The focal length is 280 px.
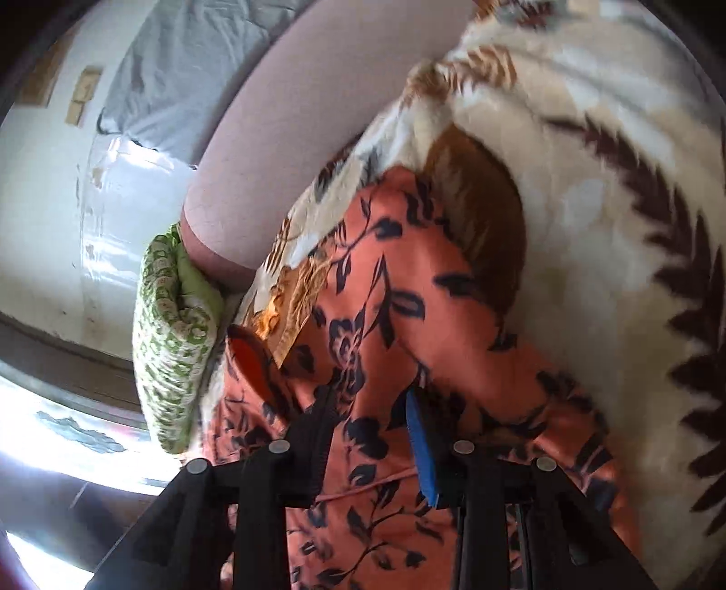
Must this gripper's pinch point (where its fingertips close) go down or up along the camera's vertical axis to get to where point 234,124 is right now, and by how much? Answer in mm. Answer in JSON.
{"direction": "up", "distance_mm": 373}

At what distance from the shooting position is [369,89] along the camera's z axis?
0.293 meters

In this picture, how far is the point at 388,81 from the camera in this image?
11.23 inches

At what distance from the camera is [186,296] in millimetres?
511

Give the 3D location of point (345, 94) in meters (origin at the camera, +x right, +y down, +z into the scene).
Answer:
(-0.033, -0.318, 0.299)

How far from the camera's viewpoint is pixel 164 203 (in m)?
1.249

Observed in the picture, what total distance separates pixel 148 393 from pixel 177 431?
0.422 ft

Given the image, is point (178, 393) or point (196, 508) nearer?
point (196, 508)

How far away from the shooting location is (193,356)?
1.528 feet

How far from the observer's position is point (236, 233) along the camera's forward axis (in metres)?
0.445

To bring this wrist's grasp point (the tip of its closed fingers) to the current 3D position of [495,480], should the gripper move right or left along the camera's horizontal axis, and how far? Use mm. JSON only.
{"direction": "right", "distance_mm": 32}

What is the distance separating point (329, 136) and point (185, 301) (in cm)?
43.8

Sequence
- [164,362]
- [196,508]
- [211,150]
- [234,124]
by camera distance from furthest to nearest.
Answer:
[164,362] > [211,150] > [234,124] > [196,508]

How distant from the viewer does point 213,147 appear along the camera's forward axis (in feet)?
1.296

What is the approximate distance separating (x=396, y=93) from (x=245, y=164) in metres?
0.260

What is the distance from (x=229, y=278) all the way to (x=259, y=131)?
29.7 centimetres

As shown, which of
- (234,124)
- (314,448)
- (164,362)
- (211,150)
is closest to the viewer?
(314,448)

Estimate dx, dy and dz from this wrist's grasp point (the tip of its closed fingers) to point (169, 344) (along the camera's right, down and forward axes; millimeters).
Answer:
(-404, 15, 330)

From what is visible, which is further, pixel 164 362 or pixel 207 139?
pixel 164 362

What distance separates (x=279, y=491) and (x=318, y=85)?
44.6cm

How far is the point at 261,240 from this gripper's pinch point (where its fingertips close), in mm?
418

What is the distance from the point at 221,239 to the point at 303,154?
22.6 cm

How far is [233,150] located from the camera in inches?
14.45

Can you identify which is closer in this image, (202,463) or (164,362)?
(202,463)

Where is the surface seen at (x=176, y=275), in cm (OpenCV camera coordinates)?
(-45.6, -10.4, 54.0)

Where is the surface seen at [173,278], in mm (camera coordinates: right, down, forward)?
(-451, -92, 523)

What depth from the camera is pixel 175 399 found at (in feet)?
1.693
